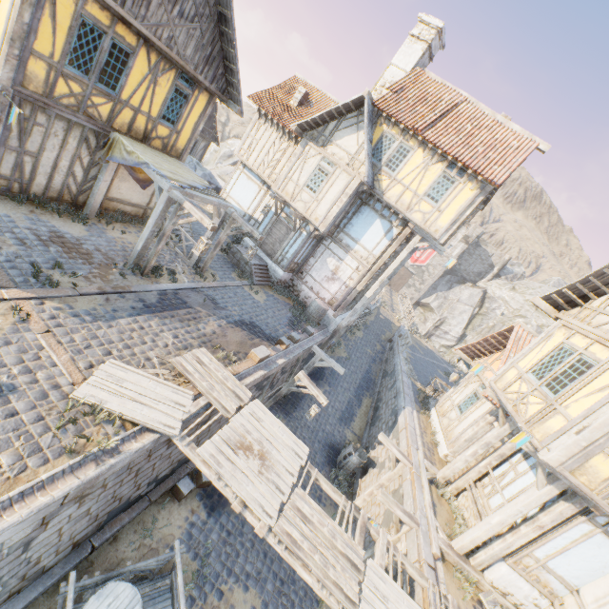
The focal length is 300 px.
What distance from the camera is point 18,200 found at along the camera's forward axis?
902cm

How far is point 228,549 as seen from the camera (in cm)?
840

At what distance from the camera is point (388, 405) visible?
16.7 m

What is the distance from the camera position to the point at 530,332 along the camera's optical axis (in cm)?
1309

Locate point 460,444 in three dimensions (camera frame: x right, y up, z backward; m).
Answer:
(6.59, -5.95, -12.90)

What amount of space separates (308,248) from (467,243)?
3732cm

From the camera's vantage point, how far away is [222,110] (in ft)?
230

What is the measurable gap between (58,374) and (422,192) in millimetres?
14482

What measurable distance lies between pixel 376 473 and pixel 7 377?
12.5 m

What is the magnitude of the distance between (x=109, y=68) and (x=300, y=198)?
29.5 feet

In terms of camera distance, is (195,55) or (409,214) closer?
(195,55)

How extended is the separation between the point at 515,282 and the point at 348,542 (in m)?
51.9

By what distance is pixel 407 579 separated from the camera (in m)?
7.60

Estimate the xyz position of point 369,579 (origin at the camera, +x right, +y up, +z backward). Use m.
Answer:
(1.34, -5.64, -6.24)

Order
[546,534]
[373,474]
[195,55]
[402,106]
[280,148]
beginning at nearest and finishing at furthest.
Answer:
[546,534] → [195,55] → [373,474] → [402,106] → [280,148]

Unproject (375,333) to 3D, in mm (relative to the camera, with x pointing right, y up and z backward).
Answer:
(6184, -2532, -26562)

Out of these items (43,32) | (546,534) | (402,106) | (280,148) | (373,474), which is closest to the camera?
(43,32)

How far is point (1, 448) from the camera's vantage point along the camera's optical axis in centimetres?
450

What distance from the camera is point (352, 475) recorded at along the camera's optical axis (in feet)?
45.5

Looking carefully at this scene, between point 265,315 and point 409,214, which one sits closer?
point 265,315

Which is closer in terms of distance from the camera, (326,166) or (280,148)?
(326,166)

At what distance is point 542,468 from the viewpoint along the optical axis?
7.57 metres

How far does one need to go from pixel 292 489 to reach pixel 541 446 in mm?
8075
